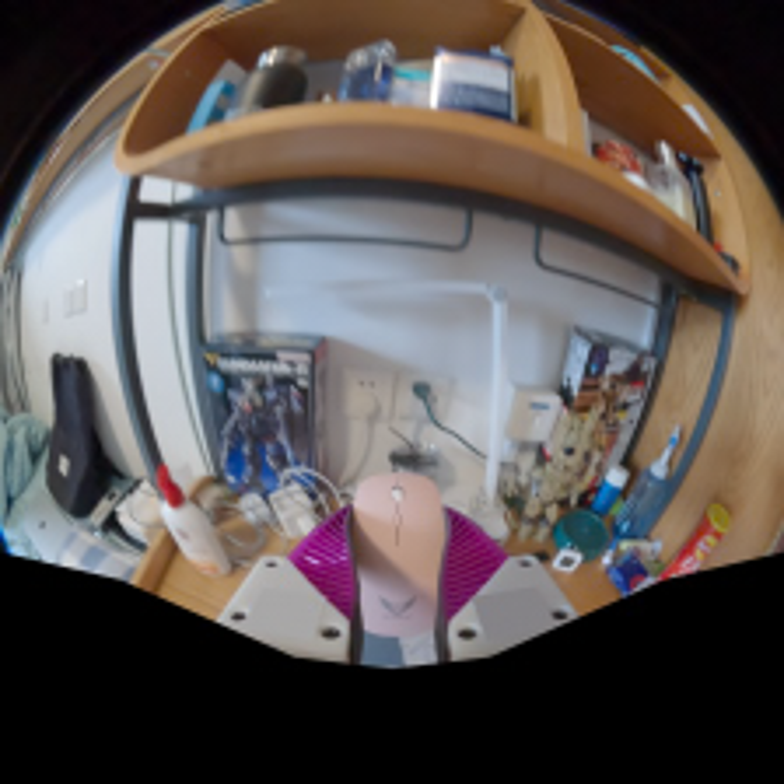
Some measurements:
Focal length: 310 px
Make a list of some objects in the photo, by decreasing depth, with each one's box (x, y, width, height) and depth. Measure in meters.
white desk lamp: [262, 280, 246, 259], 0.526 m
green round container: [553, 508, 56, 52], 0.481 m
blue bottle: [592, 466, 38, 48], 0.471 m
robot model kit box: [203, 332, 123, 165], 0.449 m
white bottle with red cap: [158, 466, 73, 112], 0.303 m

